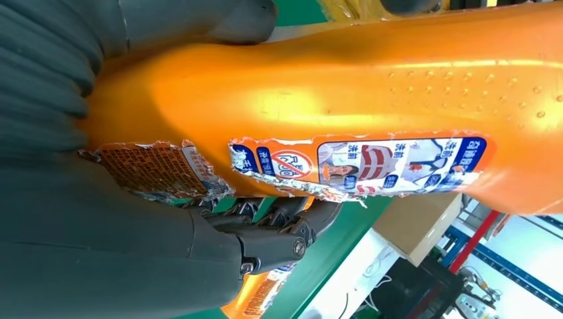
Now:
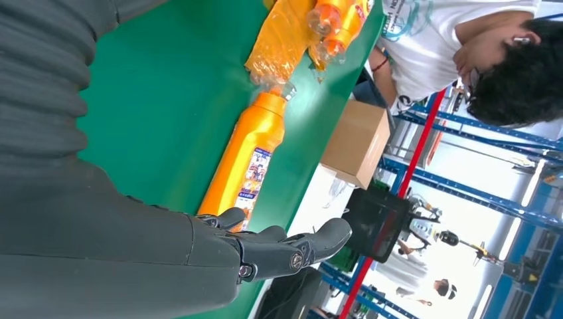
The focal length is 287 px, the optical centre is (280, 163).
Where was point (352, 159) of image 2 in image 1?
[410, 235]
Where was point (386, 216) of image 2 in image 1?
[431, 288]
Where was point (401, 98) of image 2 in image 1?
hidden
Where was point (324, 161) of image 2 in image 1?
[377, 226]
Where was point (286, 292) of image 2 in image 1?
out of view
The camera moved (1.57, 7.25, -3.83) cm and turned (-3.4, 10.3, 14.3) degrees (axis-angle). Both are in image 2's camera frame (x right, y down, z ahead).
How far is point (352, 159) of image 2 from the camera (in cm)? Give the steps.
Same point in image 1: (410, 235)
Lens distortion: small
Corrected for the turn = (410, 235) rotated by (3.4, -10.3, -14.3) degrees = (362, 188)
Parallax in y = 188 − 159 = 29 px
Pixels from centre = 188 − 163 = 25 px
Depth = (focal length × move down − pixels from centre × move ahead) / parallax = (287 × 7.25 − 25 × (-3.83)) / 29 = (2080.75 − (-95.75)) / 29 = 2176.5 / 29 = 75.1 cm
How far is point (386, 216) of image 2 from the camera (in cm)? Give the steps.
Same point in image 1: (431, 288)
Lens distortion: small
Corrected for the turn = (431, 288) rotated by (3.4, -10.3, -14.3) degrees = (389, 229)
Parallax in y = 229 − 216 = 13 px
Pixels from centre = 229 − 163 = 66 px
Depth = (focal length × move down − pixels from centre × move ahead) / parallax = (287 × 7.25 − 66 × (-3.83)) / 13 = (2080.75 − (-252.78)) / 13 = 2333.53 / 13 = 179.5 cm
